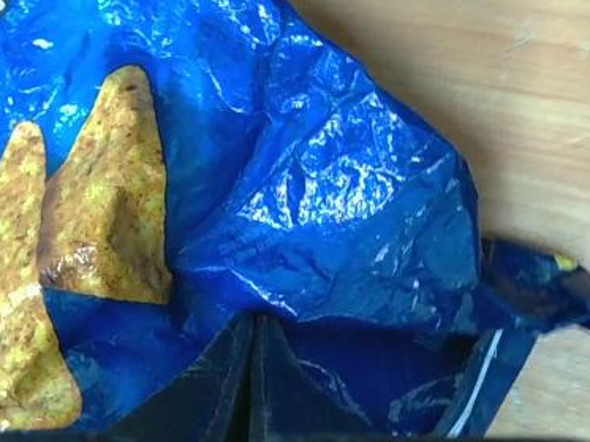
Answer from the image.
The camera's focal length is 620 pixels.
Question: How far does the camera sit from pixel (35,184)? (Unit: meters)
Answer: Looks like 0.14 m.

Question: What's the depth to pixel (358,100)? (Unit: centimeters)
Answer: The camera is 13 cm from pixel (358,100).

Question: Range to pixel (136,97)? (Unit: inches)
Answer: Roughly 6 in from the viewpoint.

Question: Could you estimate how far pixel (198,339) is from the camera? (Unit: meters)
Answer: The depth is 0.14 m.

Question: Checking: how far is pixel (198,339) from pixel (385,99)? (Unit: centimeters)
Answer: 7 cm

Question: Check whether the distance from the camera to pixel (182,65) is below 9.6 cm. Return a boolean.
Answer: False

